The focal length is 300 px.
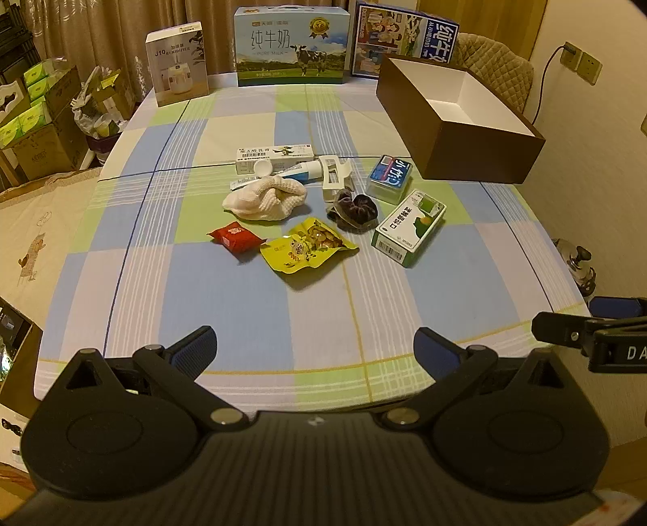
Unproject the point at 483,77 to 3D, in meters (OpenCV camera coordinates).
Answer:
(0.549, -0.591, 0.747)

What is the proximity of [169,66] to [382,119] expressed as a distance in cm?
50.2

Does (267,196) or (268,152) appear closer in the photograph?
(267,196)

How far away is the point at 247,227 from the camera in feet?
1.297

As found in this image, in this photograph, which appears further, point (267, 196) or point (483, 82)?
point (483, 82)

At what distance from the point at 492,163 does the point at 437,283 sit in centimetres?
27.8

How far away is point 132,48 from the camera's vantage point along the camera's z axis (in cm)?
109.6

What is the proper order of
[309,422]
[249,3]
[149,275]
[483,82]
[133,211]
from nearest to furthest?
[309,422]
[149,275]
[133,211]
[483,82]
[249,3]

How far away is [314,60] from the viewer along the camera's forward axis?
2.079 ft

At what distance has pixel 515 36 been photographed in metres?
0.654

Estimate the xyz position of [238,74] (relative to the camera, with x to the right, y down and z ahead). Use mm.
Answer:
(-193, -454, 634)

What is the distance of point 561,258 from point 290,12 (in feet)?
2.453

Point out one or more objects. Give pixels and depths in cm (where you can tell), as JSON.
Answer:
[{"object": "yellow snack bag", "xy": [308, 251], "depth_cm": 35.6}, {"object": "white hair clip", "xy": [335, 175], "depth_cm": 43.6}, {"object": "long white box", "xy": [275, 156]}, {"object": "small red packet", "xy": [235, 238], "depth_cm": 34.7}, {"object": "blue card box", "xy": [389, 178], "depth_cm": 42.6}, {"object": "table", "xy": [243, 308], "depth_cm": 32.4}]

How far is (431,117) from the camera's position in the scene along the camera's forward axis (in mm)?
417

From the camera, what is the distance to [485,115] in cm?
58.4

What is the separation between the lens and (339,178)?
1.401 feet

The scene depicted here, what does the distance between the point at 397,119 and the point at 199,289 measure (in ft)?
1.618

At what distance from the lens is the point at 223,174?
0.460m
